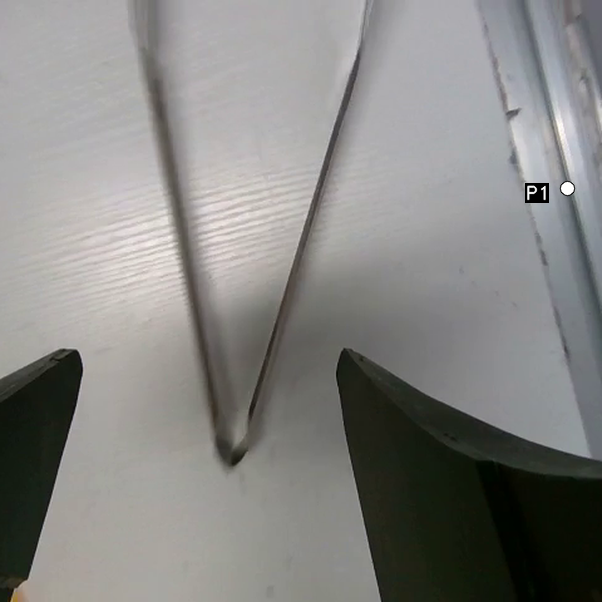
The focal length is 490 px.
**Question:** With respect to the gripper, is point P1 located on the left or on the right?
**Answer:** right

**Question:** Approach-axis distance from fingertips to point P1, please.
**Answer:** around 5.4 inches

